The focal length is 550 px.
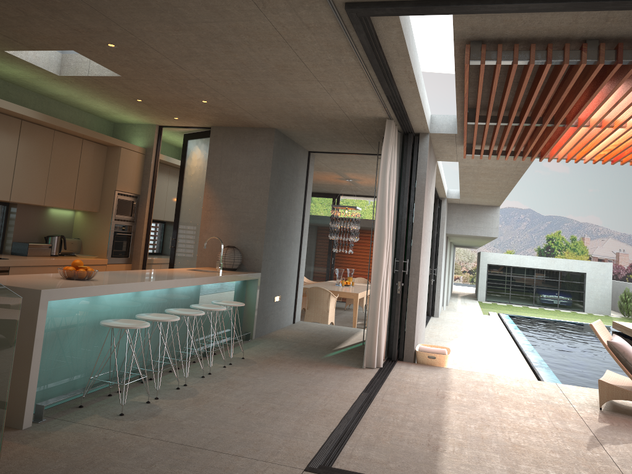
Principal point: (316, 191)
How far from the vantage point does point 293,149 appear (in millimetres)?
8632

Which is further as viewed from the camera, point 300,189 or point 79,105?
point 300,189

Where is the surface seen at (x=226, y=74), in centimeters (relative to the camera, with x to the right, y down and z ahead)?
(-89, -115, 542)

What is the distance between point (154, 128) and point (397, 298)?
173 inches

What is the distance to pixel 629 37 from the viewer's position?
12.2 feet

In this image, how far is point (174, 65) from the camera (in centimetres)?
527

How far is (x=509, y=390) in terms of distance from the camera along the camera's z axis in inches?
231

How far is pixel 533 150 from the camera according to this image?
23.8ft

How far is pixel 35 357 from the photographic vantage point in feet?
11.8

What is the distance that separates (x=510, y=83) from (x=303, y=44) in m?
1.67

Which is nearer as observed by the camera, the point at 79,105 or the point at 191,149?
the point at 79,105

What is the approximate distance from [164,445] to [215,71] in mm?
3364

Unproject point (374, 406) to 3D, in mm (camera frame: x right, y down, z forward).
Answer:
(524, 1913, 4848)

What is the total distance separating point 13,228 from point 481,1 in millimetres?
6036

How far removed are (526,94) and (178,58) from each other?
330 centimetres

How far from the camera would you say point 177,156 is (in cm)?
1038

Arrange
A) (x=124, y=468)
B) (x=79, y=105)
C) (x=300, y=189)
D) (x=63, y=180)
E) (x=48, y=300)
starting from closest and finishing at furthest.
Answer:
1. (x=124, y=468)
2. (x=48, y=300)
3. (x=63, y=180)
4. (x=79, y=105)
5. (x=300, y=189)

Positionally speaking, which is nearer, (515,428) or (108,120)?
(515,428)

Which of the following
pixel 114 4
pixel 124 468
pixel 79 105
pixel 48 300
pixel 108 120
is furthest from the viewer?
pixel 108 120

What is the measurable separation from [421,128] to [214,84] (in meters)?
2.71

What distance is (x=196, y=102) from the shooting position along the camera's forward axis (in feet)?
21.8

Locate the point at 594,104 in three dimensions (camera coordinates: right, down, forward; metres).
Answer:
(2.47, -0.77, 4.84)

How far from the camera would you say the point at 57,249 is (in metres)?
7.12
